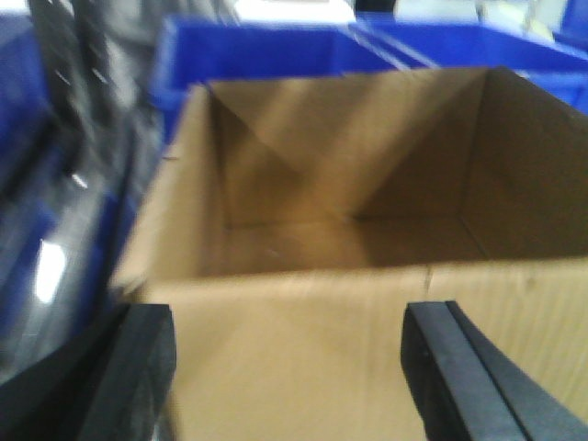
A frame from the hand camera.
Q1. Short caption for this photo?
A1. Open cardboard box near blue bins

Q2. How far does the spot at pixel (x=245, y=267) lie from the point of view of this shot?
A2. Somewhere near 484mm.

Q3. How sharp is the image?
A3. Blurry overall

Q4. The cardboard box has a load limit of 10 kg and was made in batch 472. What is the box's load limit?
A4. The box's load limit is 10 kg.

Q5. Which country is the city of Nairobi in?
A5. Nairobi is in Kenya.

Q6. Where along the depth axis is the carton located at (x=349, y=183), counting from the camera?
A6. Roughly 545mm from the viewpoint.

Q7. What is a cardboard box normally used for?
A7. It is normally used for packing, storing or shipping things.

